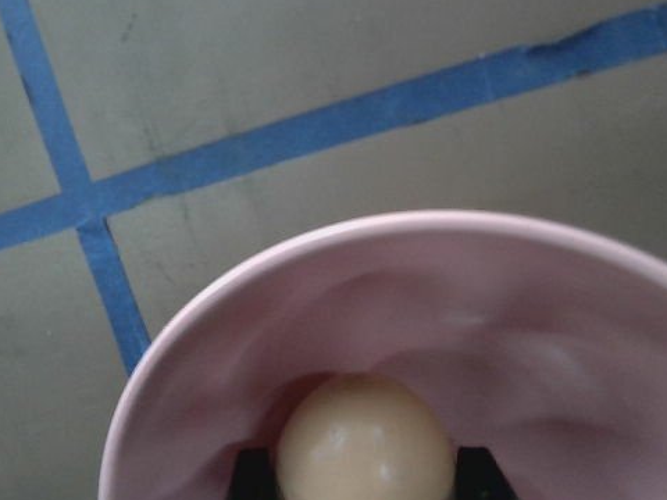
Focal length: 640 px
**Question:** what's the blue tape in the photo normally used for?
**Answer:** masking or marking surfaces

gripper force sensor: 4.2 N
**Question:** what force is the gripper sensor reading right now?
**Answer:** the gripper force sensor reads 4.2 N.

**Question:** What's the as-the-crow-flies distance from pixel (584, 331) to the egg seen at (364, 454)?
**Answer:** 5.2 centimeters

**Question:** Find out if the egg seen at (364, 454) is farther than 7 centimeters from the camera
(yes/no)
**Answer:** Yes

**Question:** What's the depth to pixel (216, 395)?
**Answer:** 14.1 centimeters

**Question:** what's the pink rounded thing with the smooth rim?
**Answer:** a bowl

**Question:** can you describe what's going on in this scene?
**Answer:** a robot's gripper is over a pink bowl, with a smooth, pale tan, egg-like object between its dark fingers. the bowl is on a dull grey surface marked with crossing strips of blue tape.

